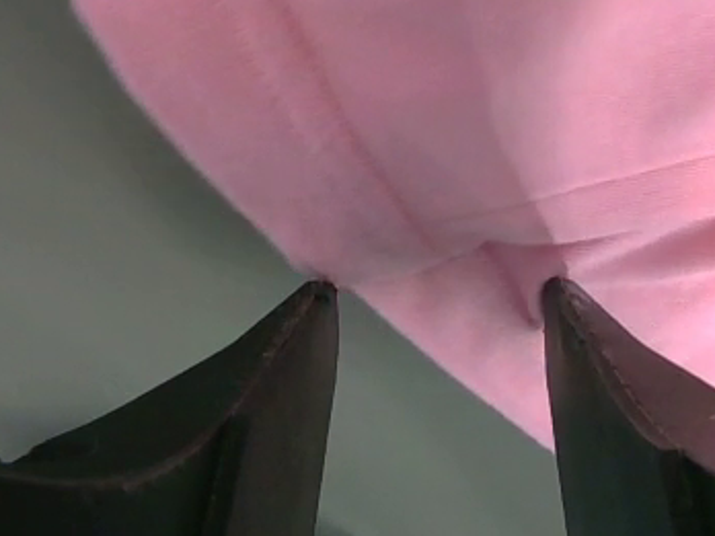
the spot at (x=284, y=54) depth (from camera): 12.0 cm
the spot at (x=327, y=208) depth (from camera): 14.2 cm
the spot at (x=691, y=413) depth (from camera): 8.3 cm
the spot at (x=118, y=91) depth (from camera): 13.5 cm
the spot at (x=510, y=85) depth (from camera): 11.7 cm
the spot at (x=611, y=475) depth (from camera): 9.1 cm
